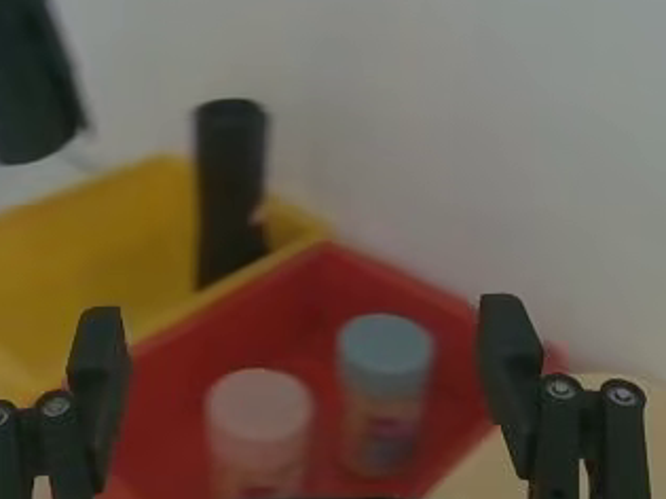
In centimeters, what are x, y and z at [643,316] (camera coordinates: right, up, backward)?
(16.4, -3.4, -45.9)

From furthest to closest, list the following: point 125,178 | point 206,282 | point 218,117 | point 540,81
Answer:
point 125,178
point 206,282
point 218,117
point 540,81

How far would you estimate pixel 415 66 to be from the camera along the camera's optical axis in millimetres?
493

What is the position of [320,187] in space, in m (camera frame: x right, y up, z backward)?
(-0.009, 0.044, -0.579)

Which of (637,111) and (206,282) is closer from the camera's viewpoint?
(637,111)

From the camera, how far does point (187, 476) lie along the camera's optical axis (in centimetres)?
46.6

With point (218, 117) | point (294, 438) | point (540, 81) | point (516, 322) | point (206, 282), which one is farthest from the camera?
point (206, 282)

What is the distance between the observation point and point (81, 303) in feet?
1.930

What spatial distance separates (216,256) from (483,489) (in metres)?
0.221

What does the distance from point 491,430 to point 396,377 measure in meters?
0.053

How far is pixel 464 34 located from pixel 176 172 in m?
0.277

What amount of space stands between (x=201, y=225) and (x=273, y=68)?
12.4 cm

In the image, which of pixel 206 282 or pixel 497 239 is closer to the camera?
pixel 497 239

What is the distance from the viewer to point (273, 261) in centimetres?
53.6

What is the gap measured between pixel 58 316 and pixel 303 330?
17.3 centimetres

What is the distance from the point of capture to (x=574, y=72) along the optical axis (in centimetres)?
43.3

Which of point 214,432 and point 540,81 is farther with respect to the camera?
point 540,81

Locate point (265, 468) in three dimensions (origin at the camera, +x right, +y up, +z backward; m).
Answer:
(-0.032, -0.101, -0.395)

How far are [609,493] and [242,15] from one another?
0.488m

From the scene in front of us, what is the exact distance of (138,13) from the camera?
0.643m

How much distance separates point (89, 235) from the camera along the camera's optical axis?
61.5 centimetres

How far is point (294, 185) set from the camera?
23.45 inches

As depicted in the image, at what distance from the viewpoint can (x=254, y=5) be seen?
55.9 cm
